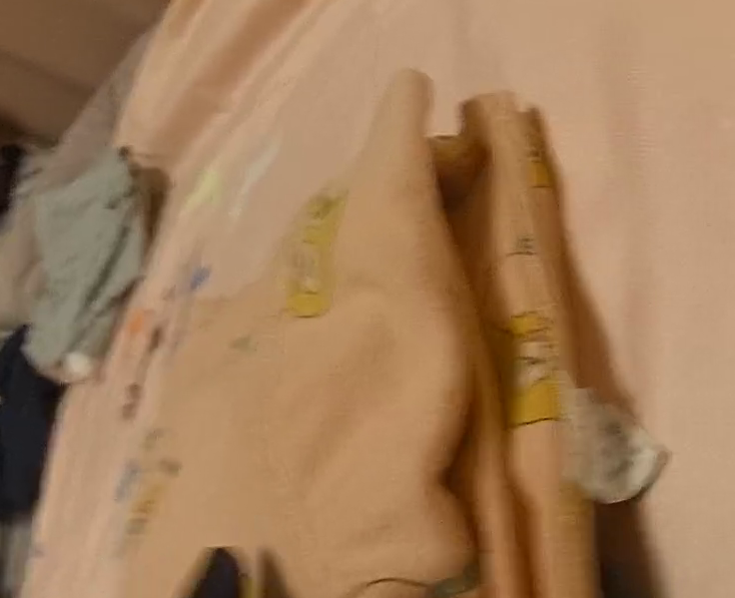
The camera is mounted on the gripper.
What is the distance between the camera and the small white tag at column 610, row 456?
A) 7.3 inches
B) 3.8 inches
B
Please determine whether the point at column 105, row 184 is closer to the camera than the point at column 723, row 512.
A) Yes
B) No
B
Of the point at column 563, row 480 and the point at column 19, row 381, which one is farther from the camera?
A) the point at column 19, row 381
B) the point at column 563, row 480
A
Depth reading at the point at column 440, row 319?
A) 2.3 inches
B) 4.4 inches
B
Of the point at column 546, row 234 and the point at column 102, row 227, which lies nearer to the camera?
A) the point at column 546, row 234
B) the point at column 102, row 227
A
